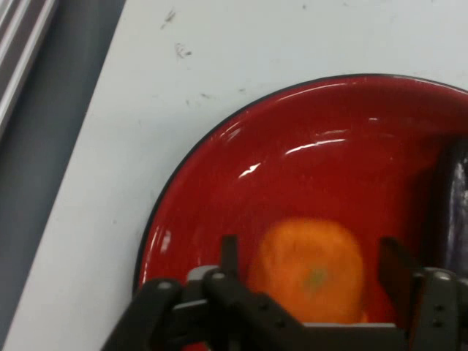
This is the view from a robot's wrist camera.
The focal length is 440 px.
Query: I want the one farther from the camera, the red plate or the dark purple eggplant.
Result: Looks like the red plate.
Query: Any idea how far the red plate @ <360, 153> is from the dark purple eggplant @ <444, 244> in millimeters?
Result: roughly 80 millimeters
